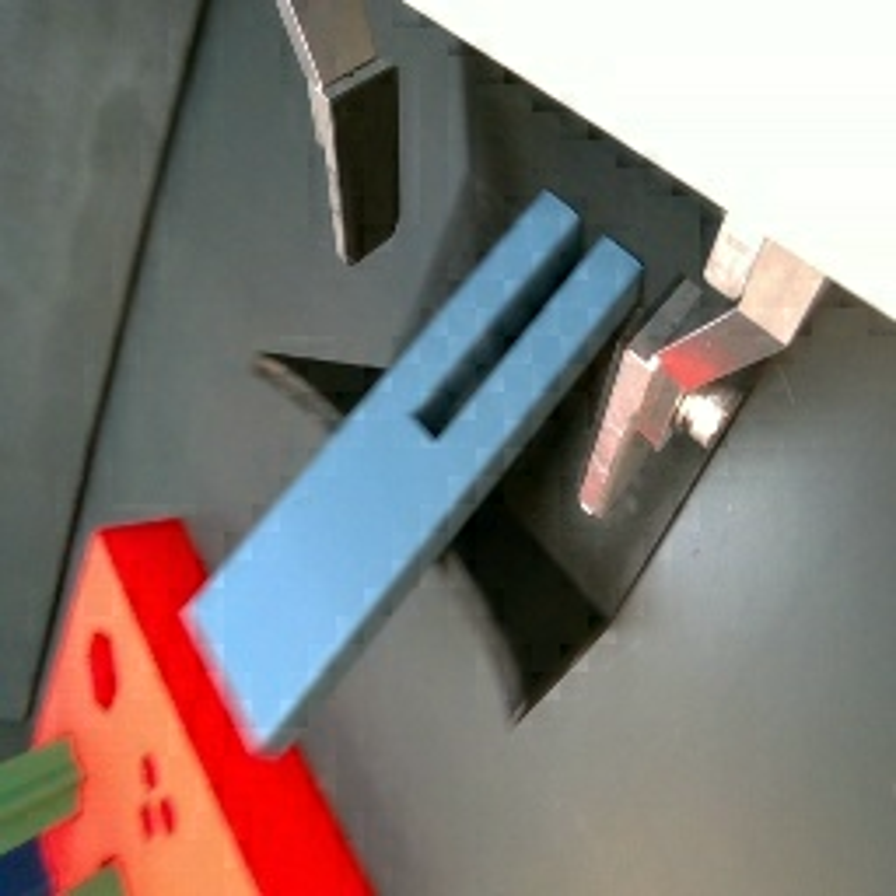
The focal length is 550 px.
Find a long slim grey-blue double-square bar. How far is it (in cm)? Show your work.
Location: (295, 603)
Endpoints: (346, 424), (464, 517)
Apparent size = √((464 − 346)² + (517 − 424)²) = 150 px
Actual size ≈ 4.2 cm
Depth = focal length × actual size ÷ apparent size = 550 × 4.2 ÷ 150 = 15.4 cm
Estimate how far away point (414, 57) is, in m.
0.237
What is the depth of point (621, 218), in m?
0.168
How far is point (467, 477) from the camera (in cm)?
15.5
